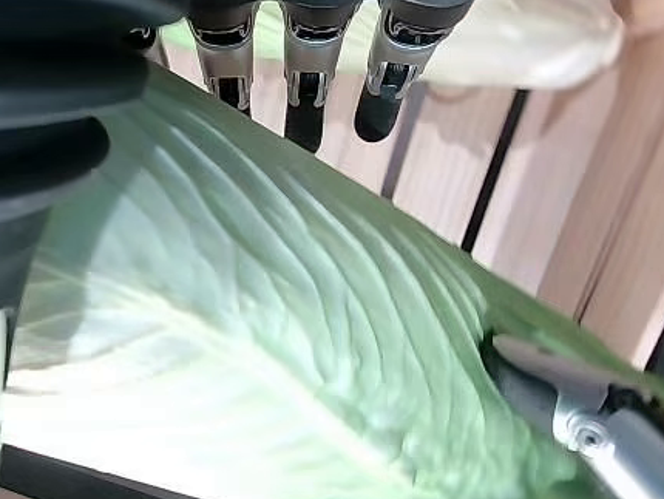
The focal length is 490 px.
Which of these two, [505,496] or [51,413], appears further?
[505,496]

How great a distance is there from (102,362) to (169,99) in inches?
2.23

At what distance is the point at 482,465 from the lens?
138 mm

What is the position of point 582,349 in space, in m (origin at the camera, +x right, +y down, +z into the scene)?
(0.073, 0.030, 0.156)

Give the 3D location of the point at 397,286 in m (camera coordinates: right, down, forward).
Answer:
(0.016, 0.010, 0.127)

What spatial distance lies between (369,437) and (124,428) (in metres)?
0.059

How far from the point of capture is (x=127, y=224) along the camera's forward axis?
3.57 inches

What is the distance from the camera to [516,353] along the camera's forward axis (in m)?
0.144

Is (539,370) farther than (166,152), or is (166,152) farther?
(539,370)

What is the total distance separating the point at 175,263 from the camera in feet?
0.307

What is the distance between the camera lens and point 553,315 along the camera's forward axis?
0.536 feet

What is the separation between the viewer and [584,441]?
0.131m

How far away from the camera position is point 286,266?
10.6cm

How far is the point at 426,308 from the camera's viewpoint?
13.2 centimetres

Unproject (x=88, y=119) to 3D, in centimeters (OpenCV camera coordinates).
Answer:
(-3.3, -1.8, 6.3)

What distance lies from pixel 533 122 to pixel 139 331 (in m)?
0.416

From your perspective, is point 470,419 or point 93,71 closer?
point 93,71

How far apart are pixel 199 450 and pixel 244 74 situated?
0.344 feet

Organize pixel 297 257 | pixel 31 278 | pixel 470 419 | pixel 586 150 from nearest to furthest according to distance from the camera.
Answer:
pixel 31 278 → pixel 297 257 → pixel 470 419 → pixel 586 150

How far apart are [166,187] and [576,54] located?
0.393m

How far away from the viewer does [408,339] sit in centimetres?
12.8

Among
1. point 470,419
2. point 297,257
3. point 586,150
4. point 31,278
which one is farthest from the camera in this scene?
point 586,150

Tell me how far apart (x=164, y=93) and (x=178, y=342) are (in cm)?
5.2
